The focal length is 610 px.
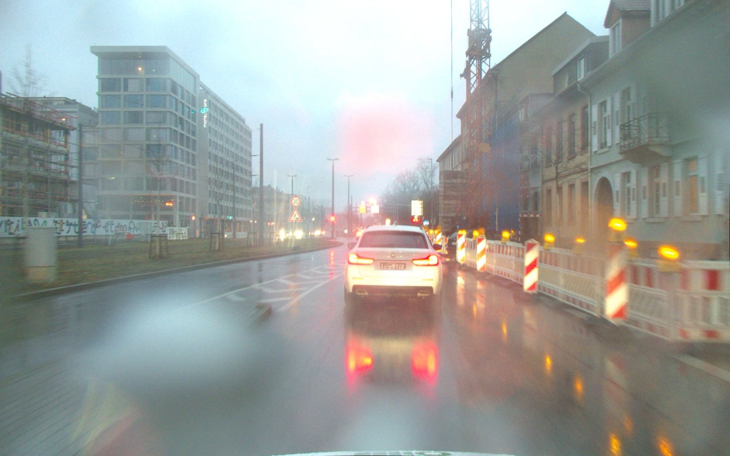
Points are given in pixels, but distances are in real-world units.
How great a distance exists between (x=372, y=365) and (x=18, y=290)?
283 inches

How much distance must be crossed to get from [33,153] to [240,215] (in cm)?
1693

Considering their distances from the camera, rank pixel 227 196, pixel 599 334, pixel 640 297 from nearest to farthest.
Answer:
1. pixel 640 297
2. pixel 599 334
3. pixel 227 196

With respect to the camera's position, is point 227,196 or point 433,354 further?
point 227,196

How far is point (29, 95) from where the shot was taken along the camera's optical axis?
16.3 meters

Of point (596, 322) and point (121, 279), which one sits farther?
point (121, 279)

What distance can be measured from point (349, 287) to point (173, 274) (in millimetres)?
8708

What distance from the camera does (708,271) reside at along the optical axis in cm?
770

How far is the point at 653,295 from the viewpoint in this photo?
8193mm

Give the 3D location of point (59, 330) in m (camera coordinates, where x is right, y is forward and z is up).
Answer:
(-6.98, 13.75, -2.27)

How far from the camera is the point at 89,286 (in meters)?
13.4

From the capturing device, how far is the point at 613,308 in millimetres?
8681

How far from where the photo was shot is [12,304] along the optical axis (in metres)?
11.0

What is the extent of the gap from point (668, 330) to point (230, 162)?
27909 mm

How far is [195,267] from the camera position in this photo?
19.5 meters

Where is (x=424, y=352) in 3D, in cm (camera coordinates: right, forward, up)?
(88, 1024, -204)

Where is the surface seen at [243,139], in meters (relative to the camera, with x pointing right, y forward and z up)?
(-6.84, 33.03, 4.36)

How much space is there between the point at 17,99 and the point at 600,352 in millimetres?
15465

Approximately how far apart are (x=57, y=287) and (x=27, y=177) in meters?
5.26

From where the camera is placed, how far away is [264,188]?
3345cm

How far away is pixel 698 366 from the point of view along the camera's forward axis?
7717 mm

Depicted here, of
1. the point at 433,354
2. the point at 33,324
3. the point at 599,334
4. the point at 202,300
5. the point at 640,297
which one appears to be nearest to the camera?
the point at 640,297

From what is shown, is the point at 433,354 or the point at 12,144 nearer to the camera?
the point at 433,354
